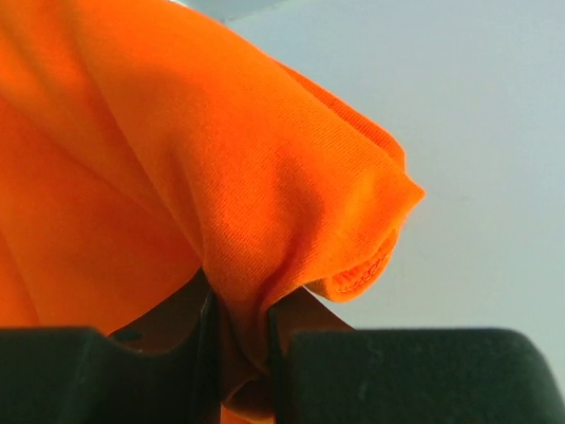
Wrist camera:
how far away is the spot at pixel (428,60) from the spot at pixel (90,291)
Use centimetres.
25.7 centimetres
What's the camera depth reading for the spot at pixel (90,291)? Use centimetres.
14.6 centimetres
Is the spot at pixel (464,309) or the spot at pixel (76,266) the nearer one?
the spot at pixel (76,266)
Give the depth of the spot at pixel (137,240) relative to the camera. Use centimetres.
14.3 centimetres
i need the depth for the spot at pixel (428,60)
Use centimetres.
28.6 centimetres
